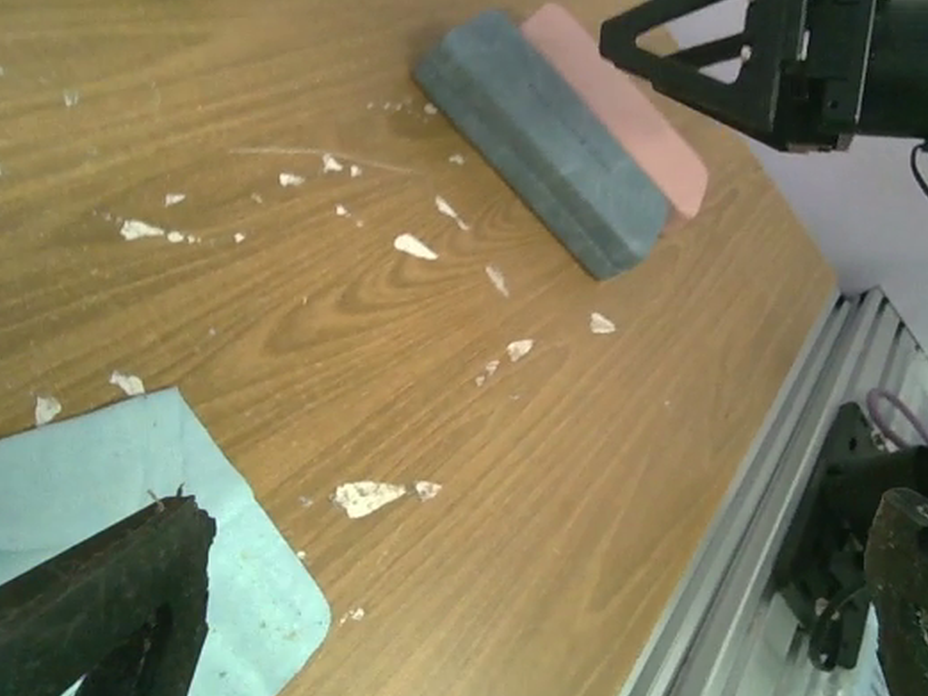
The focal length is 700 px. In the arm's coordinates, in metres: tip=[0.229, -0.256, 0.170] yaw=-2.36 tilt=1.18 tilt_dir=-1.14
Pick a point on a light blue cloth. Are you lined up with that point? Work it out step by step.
Light blue cloth: at (47, 486)
Spot straight below the gripper: (181, 660)
Offset right in the image ≈ -0.048 m
Offset up in the image ≈ 0.040 m
Image right, in the arm's axes = (cos(yaw), sin(yaw)) = (cos(-2.36), sin(-2.36)) = (-0.710, -0.704)
Image up, in the arm's axes = (-sin(yaw), cos(yaw)) = (0.704, -0.710)
Move = offset right × image right + offset up × image up = -0.048 × (-0.710, -0.704) + 0.040 × (0.704, -0.710) = (0.062, 0.005) m
Target = tip + move = (0.229, -0.256) + (0.062, 0.005) = (0.291, -0.251) m
Distance to move = √(0.062² + 0.005²) = 0.062 m
Lined up (within 0.02 m)? 0.062 ≥ 0.02, so no
